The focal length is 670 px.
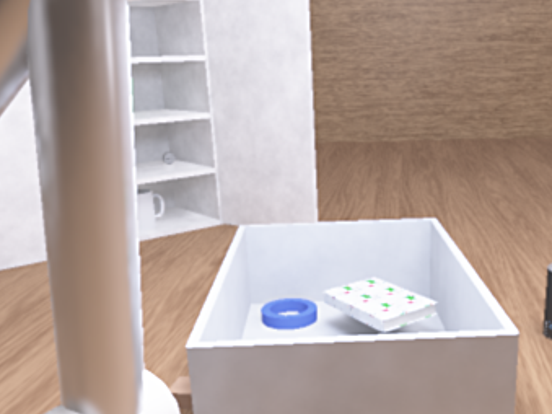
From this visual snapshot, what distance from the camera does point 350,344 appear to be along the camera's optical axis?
793 mm

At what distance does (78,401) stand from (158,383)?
8.8 centimetres

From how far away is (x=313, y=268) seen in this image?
1.388 metres

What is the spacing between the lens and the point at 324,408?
81.3 cm

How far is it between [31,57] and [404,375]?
0.531 m

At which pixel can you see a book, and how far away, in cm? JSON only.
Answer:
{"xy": [380, 303], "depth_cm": 115.5}

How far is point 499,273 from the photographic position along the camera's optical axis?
152.3 centimetres

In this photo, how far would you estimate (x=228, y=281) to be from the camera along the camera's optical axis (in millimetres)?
1105

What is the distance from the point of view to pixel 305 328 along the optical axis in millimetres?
1265

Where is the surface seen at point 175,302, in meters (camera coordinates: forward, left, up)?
(1.462, 0.217, -0.206)

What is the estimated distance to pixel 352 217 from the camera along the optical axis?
84.25 inches

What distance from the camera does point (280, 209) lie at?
197.8 centimetres

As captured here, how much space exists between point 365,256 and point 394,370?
589 millimetres

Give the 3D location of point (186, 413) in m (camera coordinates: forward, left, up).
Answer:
(0.985, 0.133, -0.304)
